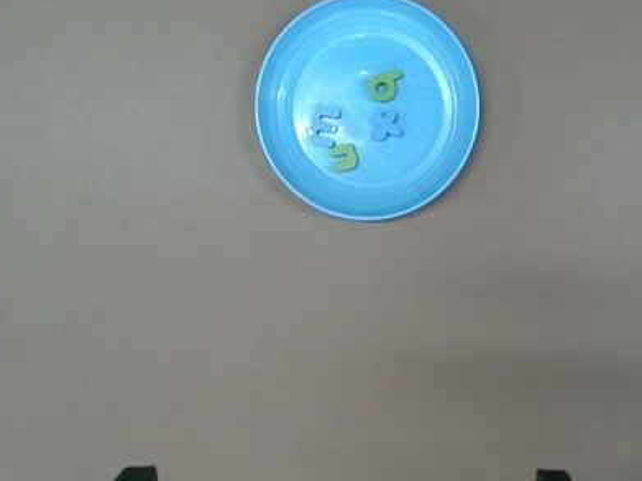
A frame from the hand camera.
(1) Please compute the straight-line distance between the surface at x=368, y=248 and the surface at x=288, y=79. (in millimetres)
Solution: They're about 170 mm apart.
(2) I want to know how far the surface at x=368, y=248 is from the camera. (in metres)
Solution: 0.600 m, roughly.
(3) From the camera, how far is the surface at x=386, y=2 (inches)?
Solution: Approximately 22.1 in.
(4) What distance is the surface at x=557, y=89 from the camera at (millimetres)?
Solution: Roughly 575 mm from the viewpoint.
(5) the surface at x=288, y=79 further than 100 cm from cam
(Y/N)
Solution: N.
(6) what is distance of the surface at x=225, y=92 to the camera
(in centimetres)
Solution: Close to 60.1 cm.
